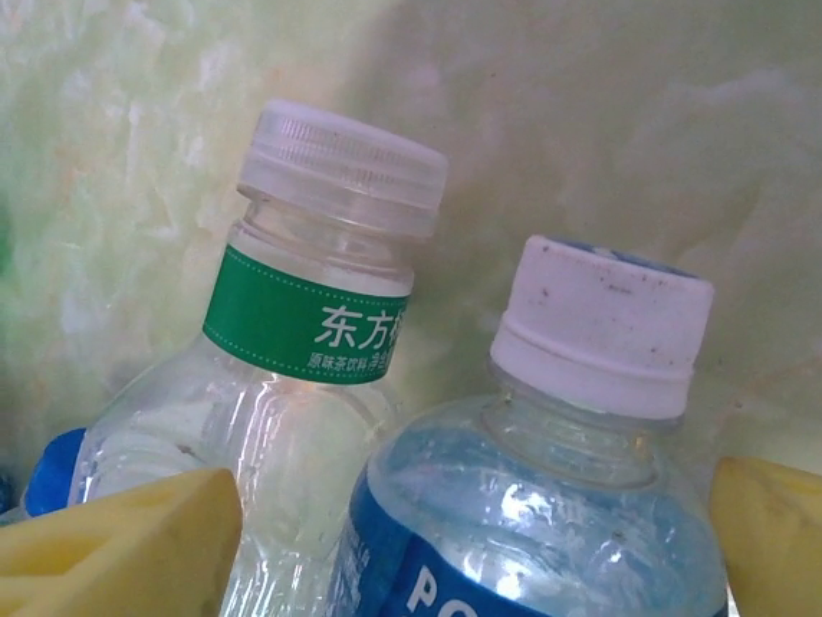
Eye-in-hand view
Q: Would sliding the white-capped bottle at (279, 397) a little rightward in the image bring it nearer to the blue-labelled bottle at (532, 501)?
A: Yes
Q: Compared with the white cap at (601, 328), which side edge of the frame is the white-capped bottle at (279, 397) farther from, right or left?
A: Right
